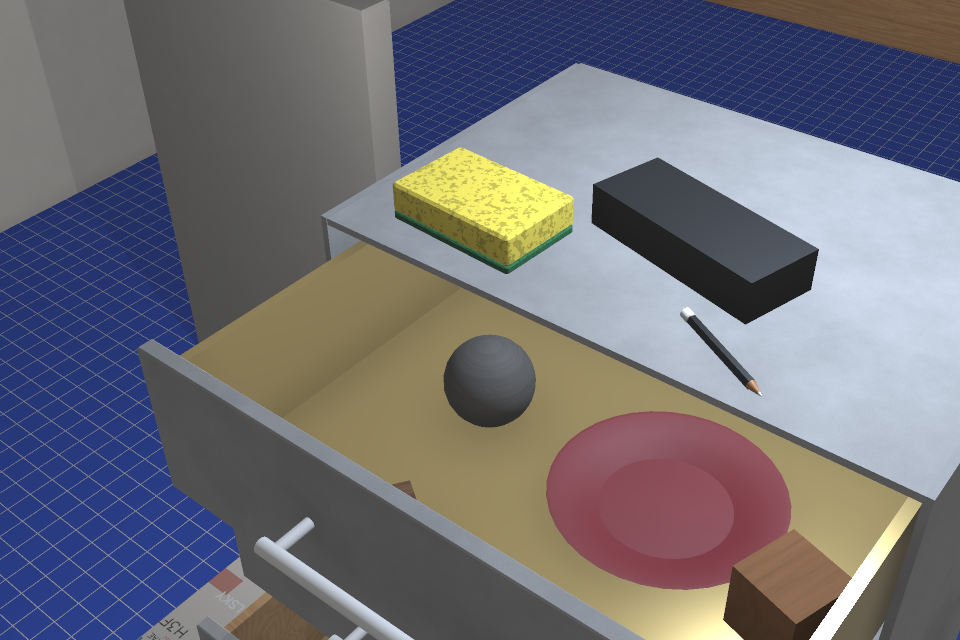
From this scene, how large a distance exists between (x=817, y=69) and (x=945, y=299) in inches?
141.60

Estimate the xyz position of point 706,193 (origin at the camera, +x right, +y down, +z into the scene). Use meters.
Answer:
(0.154, -0.086, 0.767)

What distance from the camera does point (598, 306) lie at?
0.722 metres

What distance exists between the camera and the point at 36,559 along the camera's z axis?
2.335 metres

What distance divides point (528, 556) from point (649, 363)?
0.154m

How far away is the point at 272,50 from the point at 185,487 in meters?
1.448

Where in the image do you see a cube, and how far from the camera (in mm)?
[783,590], 641 mm

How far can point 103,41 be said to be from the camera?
132.63 inches

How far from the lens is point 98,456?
2.572 m

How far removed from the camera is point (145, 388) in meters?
2.756

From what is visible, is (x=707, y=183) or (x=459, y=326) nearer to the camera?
(x=707, y=183)

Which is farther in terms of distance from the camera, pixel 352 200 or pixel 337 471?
pixel 352 200

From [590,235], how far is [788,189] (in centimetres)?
16.0

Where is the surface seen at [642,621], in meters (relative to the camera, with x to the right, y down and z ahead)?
(0.099, 0.183, 0.686)

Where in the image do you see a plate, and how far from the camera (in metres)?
(666, 499), 0.760 metres

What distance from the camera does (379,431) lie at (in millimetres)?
824

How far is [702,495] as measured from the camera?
762 millimetres

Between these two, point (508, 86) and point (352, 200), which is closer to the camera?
point (352, 200)

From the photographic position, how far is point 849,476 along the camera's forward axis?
0.779 meters
